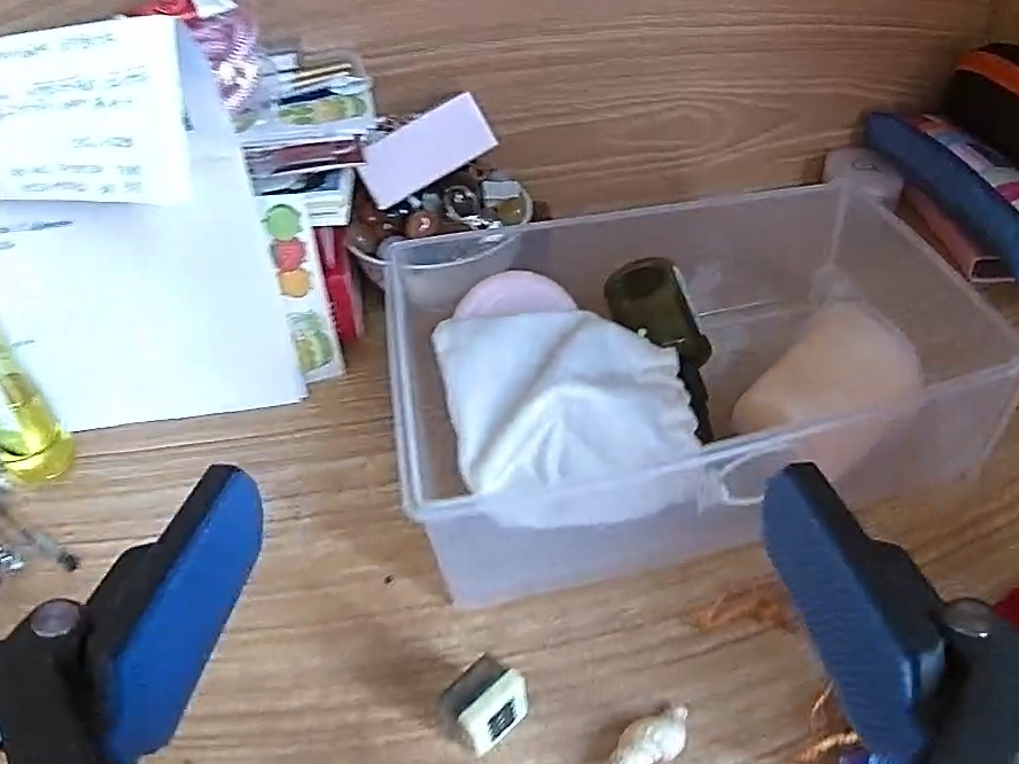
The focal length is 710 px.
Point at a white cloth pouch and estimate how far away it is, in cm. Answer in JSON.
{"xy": [573, 403], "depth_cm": 25.6}
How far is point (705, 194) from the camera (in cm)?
49.6
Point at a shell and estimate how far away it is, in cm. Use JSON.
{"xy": [647, 741], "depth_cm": 19.1}
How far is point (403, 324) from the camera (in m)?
0.288
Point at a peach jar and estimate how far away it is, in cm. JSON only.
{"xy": [837, 368], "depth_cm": 26.3}
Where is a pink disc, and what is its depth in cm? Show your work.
Pixel: (514, 297)
Opposite edges: (463, 296), (564, 288)
Apparent size = sqrt((564 - 463)^2 + (296 - 288)^2) = 101 px
Real size ≈ 4.5 cm
Distance = focal length * real size / apparent size = 710 * 4.5 / 101 = 31.6 cm
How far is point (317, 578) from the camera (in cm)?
26.4
